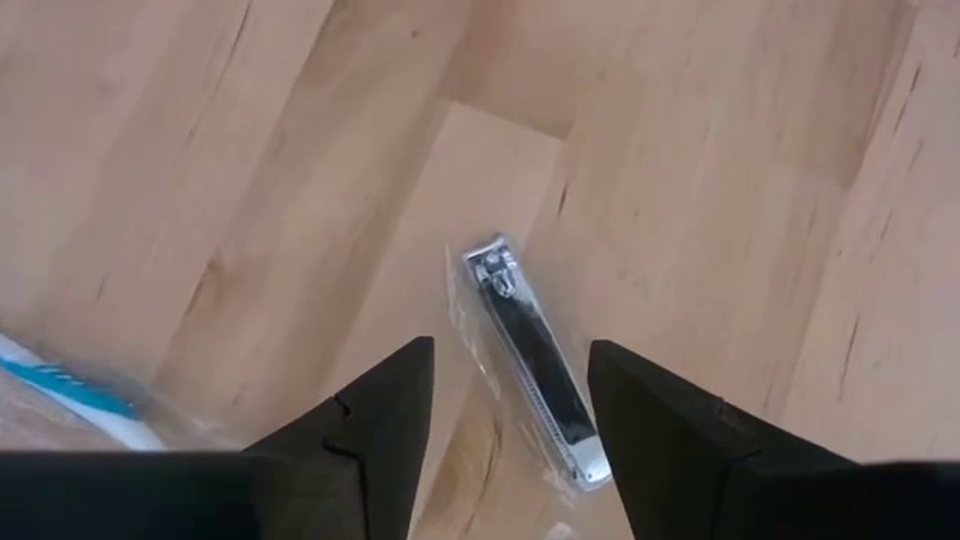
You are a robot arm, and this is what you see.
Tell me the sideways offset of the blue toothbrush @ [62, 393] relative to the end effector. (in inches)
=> Left by 4.9 in
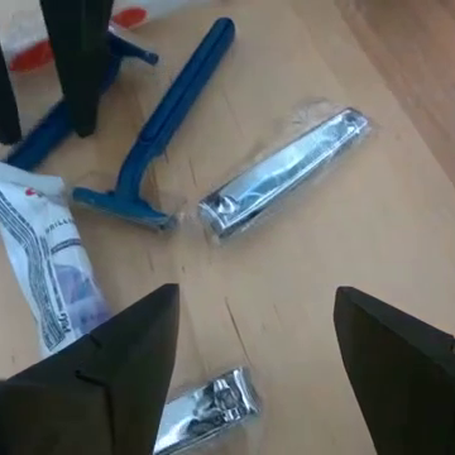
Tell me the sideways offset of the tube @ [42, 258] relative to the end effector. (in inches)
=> Left by 2.8 in
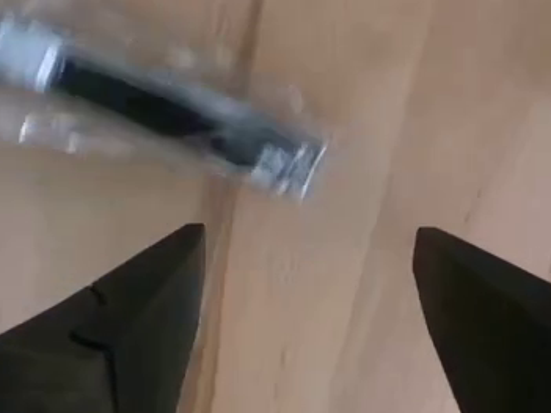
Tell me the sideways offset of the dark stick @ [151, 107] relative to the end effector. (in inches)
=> Left by 1.5 in
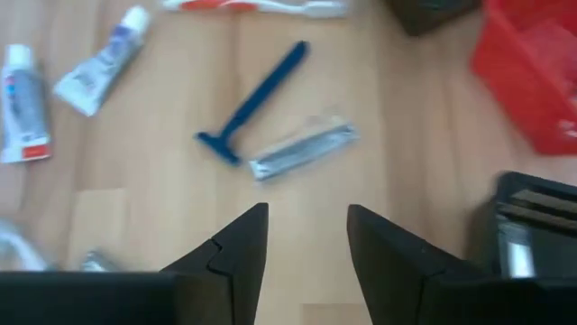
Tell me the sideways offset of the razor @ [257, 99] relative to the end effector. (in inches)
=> Left by 1.3 in
